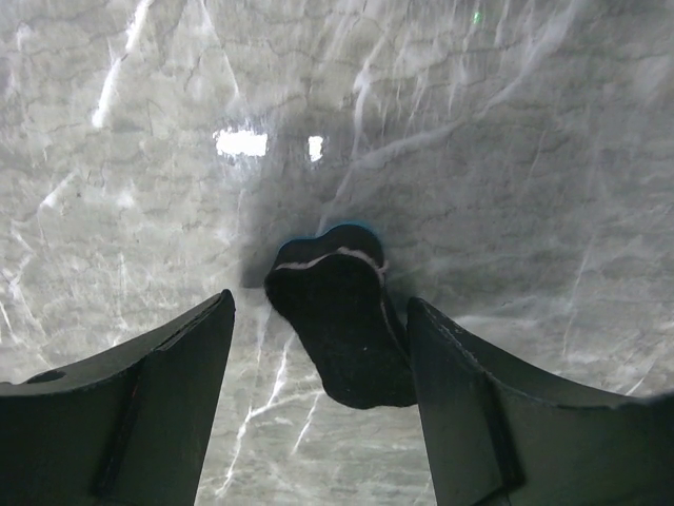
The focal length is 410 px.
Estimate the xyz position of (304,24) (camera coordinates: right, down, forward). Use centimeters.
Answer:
(-0.8, -5.9, 10.5)

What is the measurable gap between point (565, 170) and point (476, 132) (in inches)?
1.09

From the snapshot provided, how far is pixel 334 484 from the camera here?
0.24 meters

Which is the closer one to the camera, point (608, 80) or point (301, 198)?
point (608, 80)

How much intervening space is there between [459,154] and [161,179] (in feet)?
0.32

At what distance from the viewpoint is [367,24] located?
0.336ft

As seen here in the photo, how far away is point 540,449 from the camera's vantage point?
55 mm

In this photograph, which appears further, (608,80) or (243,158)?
(243,158)

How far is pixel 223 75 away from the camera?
0.12 m

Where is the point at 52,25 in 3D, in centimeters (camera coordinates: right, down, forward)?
(-7.9, -6.4, 11.4)

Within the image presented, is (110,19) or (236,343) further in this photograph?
(236,343)

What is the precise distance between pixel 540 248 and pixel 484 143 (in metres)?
0.04

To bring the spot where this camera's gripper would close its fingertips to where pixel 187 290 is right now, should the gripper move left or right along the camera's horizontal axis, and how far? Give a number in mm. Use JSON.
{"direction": "left", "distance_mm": 53}

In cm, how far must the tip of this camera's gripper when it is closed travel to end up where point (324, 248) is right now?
2.8

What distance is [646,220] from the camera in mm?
120

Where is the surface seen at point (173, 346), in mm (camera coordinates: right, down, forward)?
(-38, 21, 97)

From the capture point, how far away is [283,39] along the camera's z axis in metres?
0.11

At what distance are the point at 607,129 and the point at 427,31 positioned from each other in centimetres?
5.4

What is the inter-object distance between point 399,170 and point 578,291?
0.07 metres

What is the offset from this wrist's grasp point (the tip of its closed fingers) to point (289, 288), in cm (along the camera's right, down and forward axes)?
(-0.9, -0.7, -1.6)

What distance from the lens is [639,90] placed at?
10.1 cm

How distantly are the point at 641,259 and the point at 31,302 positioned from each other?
0.795 feet

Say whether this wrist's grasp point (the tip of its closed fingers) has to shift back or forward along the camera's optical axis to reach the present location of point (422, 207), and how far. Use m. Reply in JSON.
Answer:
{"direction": "back", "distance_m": 0.021}

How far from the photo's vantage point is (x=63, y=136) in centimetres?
13.4

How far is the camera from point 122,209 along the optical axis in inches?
5.79

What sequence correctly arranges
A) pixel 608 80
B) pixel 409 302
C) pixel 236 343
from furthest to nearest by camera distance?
pixel 236 343
pixel 409 302
pixel 608 80

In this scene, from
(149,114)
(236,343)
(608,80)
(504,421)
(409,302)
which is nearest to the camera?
(504,421)
